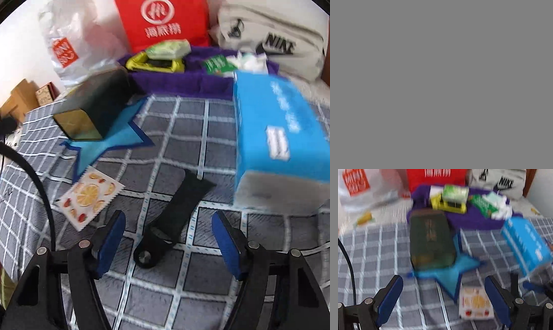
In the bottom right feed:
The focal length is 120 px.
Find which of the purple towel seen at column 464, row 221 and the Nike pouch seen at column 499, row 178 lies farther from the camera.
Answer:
the Nike pouch
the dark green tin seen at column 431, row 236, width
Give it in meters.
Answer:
0.078 m
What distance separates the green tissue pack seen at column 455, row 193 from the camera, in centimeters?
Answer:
31.7 cm
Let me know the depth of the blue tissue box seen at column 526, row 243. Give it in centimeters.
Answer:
22.3 cm
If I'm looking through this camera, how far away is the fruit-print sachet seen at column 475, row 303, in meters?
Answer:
0.190 m
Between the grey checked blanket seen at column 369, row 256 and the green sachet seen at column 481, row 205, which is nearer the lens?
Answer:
the grey checked blanket
